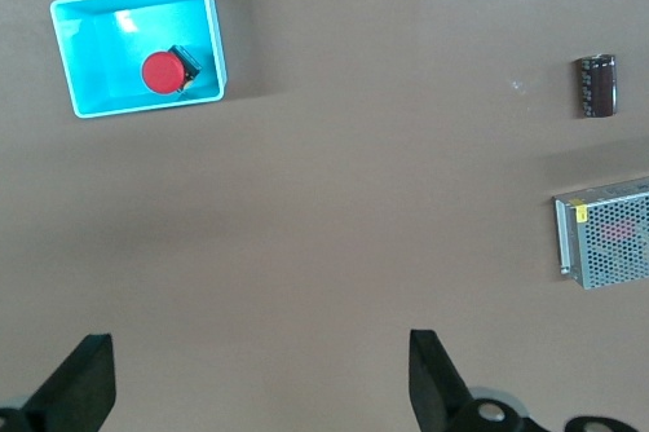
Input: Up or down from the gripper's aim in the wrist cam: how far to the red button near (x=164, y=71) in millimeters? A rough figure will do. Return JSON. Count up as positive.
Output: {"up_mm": 111}
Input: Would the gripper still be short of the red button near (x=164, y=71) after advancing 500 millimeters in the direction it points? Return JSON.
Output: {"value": false}
